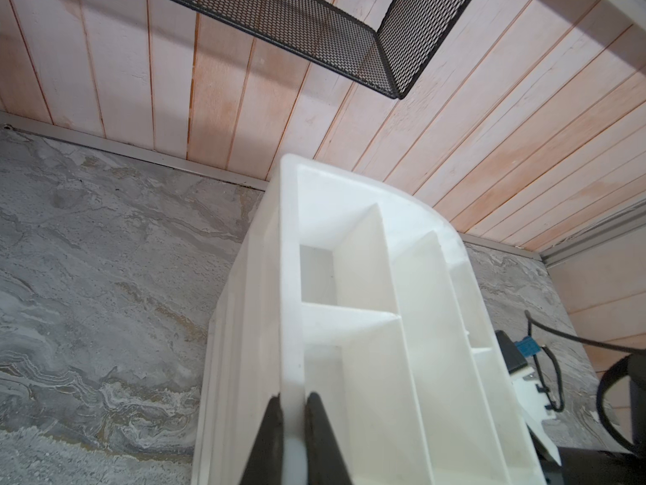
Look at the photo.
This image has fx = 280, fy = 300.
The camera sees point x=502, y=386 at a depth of 8 in.
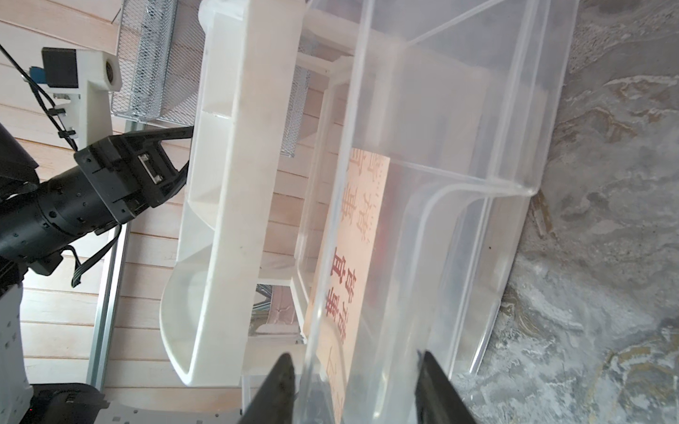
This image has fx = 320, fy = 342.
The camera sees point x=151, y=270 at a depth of 31 in.
